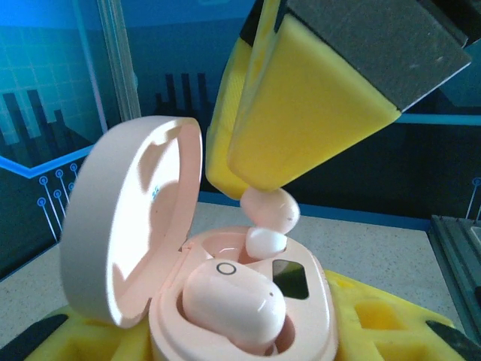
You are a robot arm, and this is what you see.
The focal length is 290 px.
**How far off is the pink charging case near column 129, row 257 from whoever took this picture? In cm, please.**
It's 6.8 centimeters away.

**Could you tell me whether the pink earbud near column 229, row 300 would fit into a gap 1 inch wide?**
Yes

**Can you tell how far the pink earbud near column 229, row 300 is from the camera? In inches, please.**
I'd estimate 2.2 inches.

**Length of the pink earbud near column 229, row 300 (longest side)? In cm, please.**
About 2.1 centimeters, I think.

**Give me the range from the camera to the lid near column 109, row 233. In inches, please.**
It's 1.7 inches away.

